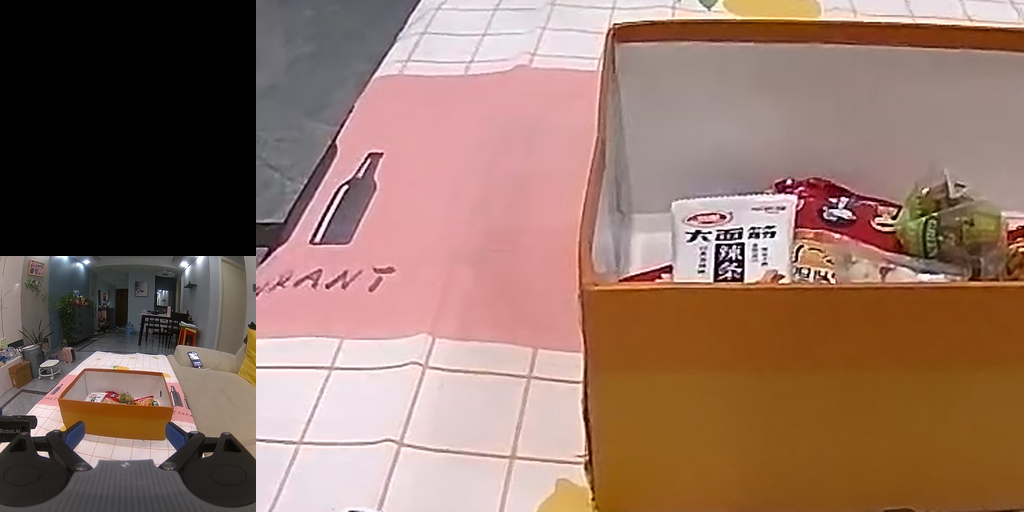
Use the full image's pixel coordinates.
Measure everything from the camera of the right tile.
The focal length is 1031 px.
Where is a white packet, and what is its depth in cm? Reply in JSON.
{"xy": [732, 236], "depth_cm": 48.4}
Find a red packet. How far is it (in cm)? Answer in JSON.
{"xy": [832, 209], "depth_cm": 51.5}
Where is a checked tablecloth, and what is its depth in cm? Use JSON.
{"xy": [488, 469], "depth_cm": 41.8}
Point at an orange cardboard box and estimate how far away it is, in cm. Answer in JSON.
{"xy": [955, 393], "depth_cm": 34.8}
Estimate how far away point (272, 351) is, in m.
0.481
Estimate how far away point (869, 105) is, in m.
0.513
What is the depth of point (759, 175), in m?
0.539
